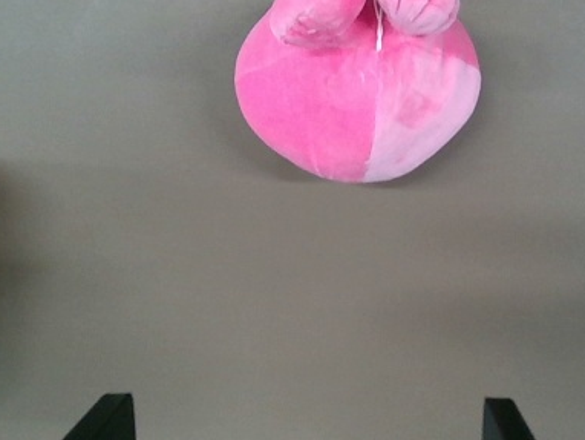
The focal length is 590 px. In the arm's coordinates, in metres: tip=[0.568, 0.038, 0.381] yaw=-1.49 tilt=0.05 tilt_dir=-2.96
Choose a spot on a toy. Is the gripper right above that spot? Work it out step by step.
Toy: pixel (360, 78)
Going straight down, the gripper lands at: (336, 195)
Offset right in the image ≈ 0.020 m
Offset up in the image ≈ 0.098 m
Image right, in the arm's axes = (cos(yaw), sin(yaw)) = (cos(-1.49), sin(-1.49)) = (0.081, -0.997)
Image up, in the arm's axes = (-sin(yaw), cos(yaw)) = (0.997, 0.081)
Move = offset right × image right + offset up × image up = 0.020 × (0.081, -0.997) + 0.098 × (0.997, 0.081) = (0.099, -0.012) m
New position = tip + move = (0.568, 0.038) + (0.099, -0.012) = (0.667, 0.026) m
Length of the move = √(0.099² + (-0.012)²) = 0.100 m
Lined up (within 0.02 m)? 0.100 ≥ 0.02, so no
